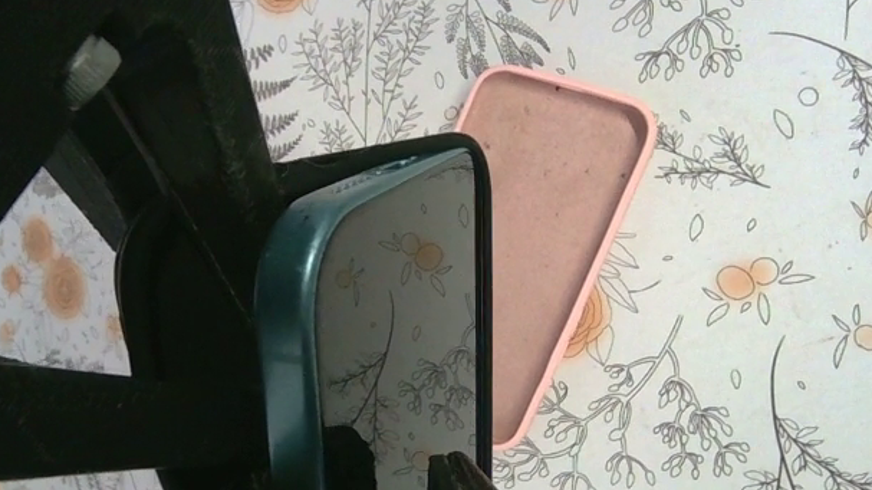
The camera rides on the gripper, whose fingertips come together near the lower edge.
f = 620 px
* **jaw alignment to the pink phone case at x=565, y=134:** Right 0.085 m and up 0.012 m
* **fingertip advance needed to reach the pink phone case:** 0.180 m
